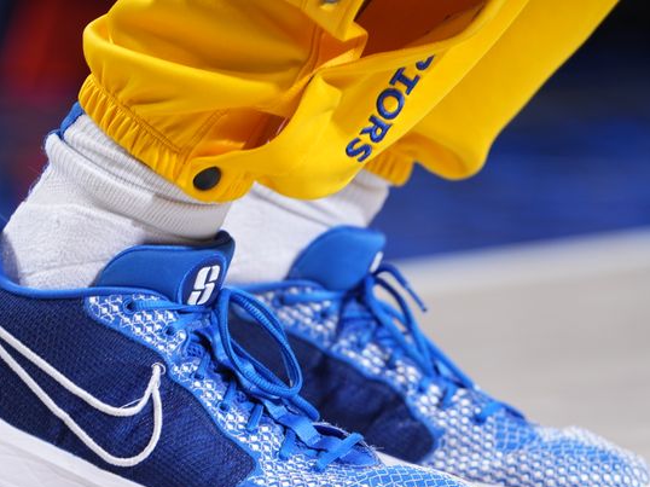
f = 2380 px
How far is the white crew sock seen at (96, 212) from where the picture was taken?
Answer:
1.132 metres.
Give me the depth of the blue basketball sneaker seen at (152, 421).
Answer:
1.126 metres.
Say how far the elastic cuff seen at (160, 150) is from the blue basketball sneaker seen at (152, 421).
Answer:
0.130 metres.
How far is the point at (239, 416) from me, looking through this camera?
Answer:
1.136 metres.
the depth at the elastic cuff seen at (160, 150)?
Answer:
1.093 metres.
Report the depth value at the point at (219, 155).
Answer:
1.089 metres.
